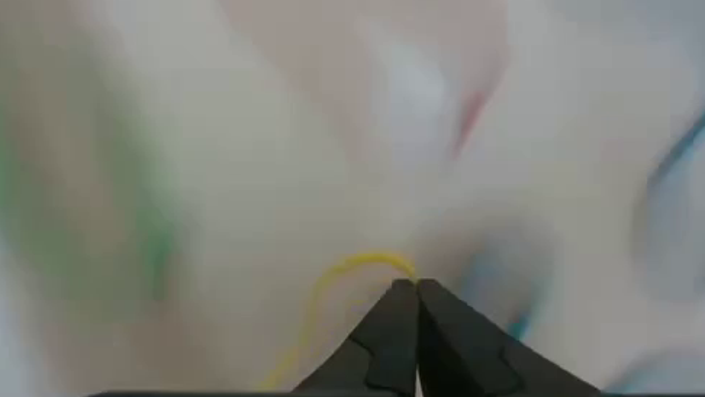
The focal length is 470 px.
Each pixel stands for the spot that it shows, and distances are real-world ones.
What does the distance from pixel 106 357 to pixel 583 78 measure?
0.150m

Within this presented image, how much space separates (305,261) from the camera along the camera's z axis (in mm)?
124

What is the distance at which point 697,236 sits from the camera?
0.137m

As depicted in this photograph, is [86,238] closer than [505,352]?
No

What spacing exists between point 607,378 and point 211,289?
113mm

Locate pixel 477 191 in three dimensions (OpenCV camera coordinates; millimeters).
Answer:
(35, -2, 131)

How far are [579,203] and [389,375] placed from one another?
0.096 metres

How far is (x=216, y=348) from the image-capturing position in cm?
12.0

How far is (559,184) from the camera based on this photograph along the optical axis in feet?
0.437

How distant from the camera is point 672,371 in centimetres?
13.3

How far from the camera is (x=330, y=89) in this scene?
12.8 cm

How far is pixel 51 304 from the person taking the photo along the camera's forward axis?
0.117m

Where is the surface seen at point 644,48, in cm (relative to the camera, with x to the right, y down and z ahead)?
(8.8, -4.5, 13.9)

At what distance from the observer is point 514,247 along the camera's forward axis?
0.428ft

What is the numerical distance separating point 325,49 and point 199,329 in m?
0.080

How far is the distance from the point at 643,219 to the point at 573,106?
3.9 centimetres

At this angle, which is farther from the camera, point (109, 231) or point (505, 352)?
point (109, 231)

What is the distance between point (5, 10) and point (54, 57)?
0.016m

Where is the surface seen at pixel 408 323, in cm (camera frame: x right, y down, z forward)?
(1.0, 2.2, 8.0)

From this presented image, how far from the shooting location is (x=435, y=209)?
0.129 meters
